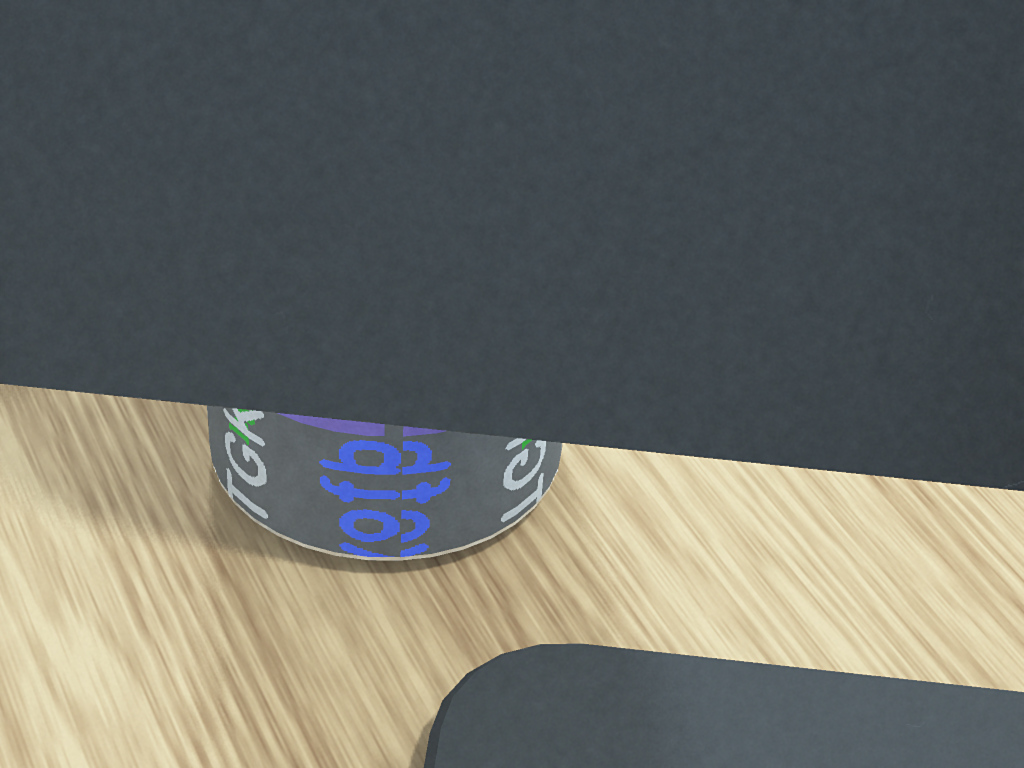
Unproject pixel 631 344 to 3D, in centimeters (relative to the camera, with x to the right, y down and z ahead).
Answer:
(1.3, -0.4, 20.4)

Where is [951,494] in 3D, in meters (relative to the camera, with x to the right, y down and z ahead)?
(0.093, 0.023, 0.411)

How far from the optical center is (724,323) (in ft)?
0.66

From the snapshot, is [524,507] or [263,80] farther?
[524,507]

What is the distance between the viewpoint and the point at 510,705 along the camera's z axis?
1.133ft

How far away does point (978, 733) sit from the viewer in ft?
1.14

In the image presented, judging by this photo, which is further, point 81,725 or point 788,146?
point 81,725

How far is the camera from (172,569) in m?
0.38

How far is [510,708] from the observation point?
34.5 cm

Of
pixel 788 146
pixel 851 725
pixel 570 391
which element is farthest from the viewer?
pixel 851 725

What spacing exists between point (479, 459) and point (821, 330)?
0.18m

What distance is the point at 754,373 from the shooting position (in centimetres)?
20.5

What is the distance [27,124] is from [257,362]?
1.40 inches

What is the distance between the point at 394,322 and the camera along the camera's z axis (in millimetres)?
205

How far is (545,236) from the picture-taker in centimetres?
19.6

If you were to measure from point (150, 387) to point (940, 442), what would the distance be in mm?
86

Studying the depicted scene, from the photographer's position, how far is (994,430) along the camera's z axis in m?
0.21

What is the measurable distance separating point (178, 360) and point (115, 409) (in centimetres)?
21.3

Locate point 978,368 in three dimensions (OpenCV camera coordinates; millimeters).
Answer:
(48, -2, 201)

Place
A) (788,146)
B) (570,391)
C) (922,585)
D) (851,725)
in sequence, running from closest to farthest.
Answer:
(788,146)
(570,391)
(851,725)
(922,585)

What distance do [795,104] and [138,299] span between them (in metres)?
0.07

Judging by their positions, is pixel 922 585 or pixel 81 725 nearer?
pixel 81 725
